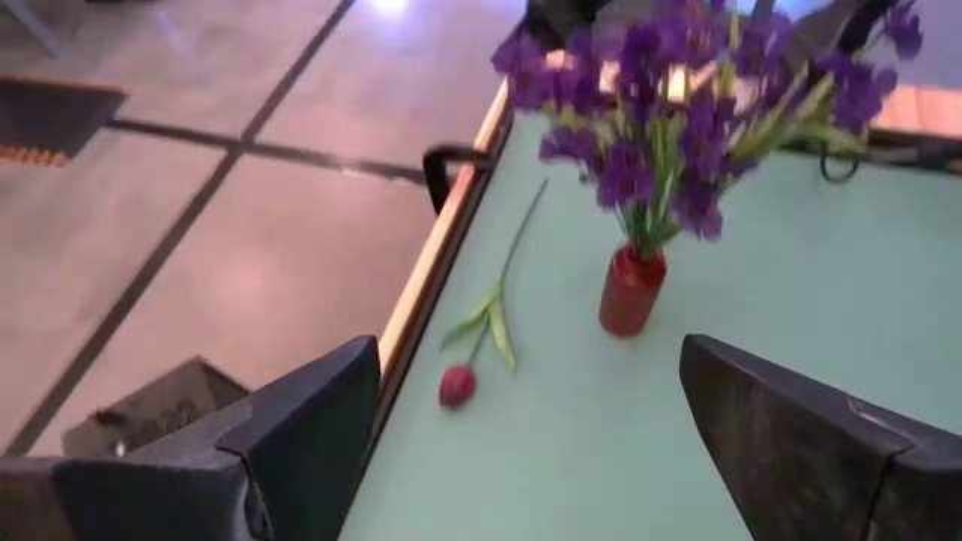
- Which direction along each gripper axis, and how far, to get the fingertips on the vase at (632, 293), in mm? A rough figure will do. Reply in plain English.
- Using the gripper's own axes, the move from the fingertips to the vase at (632, 293) is 124 mm to the right, 115 mm down and 321 mm forward.
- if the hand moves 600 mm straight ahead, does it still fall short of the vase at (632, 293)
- No.
